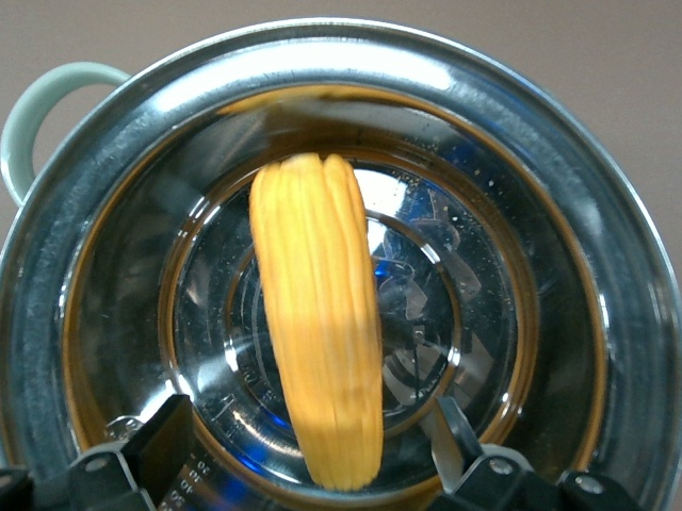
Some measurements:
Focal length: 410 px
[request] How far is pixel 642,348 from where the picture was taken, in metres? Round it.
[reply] Approx. 0.13 metres
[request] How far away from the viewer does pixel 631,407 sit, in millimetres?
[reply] Approx. 134 millimetres
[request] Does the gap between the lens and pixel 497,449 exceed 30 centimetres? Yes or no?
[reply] No
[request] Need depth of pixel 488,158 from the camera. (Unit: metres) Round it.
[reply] Approx. 0.15 metres
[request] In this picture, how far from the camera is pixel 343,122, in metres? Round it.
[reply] Approx. 0.17 metres
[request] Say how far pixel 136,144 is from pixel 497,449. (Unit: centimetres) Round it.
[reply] Approx. 16 centimetres
